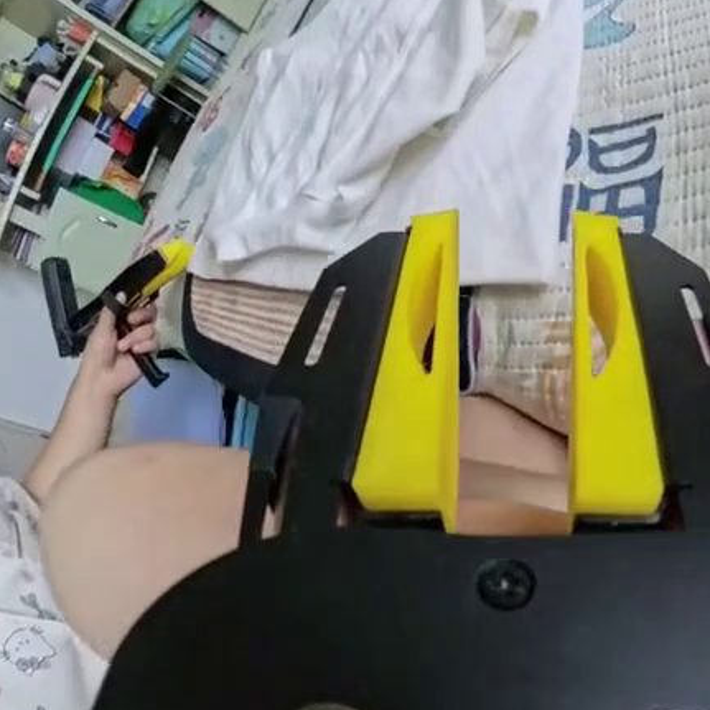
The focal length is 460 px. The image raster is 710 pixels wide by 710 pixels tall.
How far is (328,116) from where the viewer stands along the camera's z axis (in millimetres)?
511

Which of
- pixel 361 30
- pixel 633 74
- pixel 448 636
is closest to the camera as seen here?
pixel 448 636

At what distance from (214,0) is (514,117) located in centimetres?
347.5

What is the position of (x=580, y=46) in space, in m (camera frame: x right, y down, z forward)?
(0.172, -0.246, 0.285)

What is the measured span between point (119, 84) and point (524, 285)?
339.1cm

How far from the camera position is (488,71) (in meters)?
0.330

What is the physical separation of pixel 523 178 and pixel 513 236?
44 mm

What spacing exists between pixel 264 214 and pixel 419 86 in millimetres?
254

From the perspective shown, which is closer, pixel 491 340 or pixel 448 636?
pixel 448 636

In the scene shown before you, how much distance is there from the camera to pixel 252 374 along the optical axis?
57.9 centimetres

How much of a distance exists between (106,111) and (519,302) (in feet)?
11.664

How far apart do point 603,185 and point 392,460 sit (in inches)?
10.95

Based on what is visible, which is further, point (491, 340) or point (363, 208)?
point (363, 208)

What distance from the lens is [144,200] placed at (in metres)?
3.303

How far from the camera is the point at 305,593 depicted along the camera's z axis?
0.057 meters

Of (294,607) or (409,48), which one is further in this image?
(409,48)

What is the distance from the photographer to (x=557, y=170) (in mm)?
276

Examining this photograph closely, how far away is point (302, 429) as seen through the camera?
0.264 ft

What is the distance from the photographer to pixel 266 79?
2.449ft

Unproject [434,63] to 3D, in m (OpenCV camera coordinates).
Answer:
(0.063, -0.277, 0.384)

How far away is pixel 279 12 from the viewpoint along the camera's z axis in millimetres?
1018

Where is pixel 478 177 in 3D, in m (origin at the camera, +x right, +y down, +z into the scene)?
(0.089, -0.132, 0.319)

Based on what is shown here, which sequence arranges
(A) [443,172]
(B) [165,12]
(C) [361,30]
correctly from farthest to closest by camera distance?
(B) [165,12] → (C) [361,30] → (A) [443,172]
